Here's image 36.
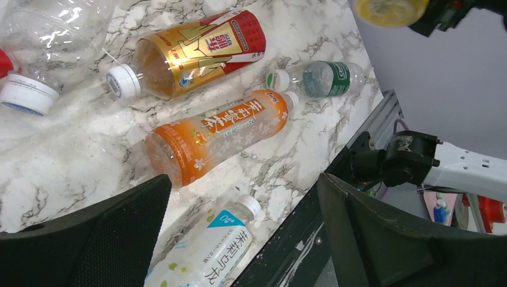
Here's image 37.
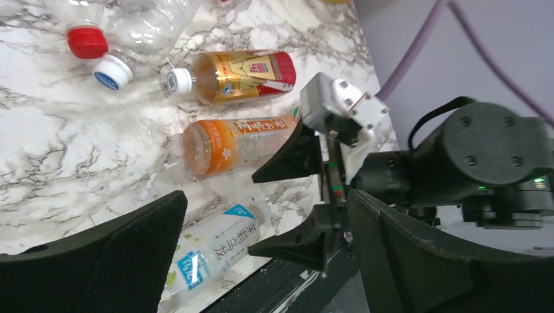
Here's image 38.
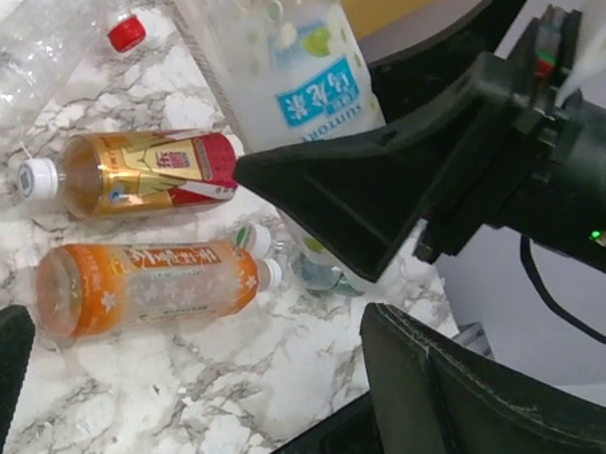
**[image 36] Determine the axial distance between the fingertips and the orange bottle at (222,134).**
~3.9 in

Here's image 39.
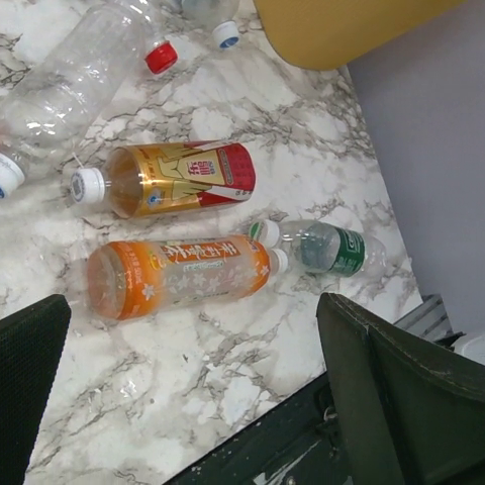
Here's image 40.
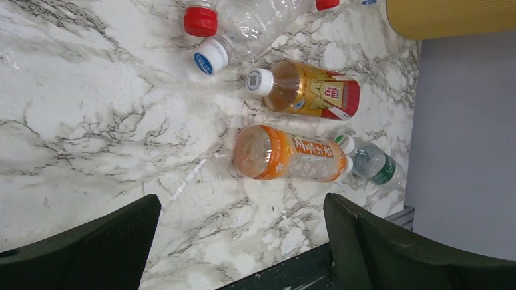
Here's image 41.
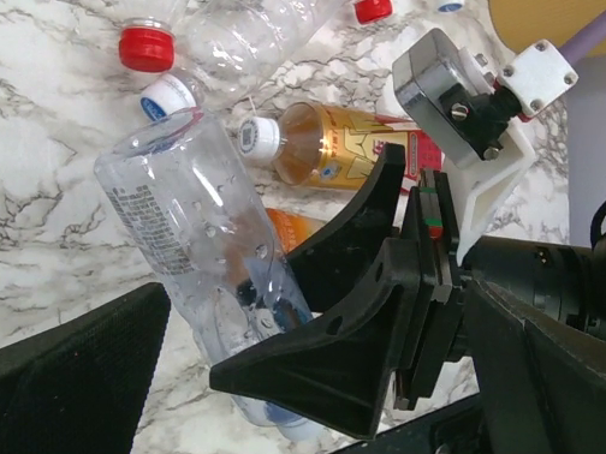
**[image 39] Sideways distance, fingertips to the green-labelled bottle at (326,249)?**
right: 5.8 in

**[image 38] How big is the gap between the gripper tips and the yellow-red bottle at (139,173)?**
~11.7 in

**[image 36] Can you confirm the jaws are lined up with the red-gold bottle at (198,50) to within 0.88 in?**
nope

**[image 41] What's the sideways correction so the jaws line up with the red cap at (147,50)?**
left: 4.2 in

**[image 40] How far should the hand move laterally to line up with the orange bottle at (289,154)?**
right: 2.0 in

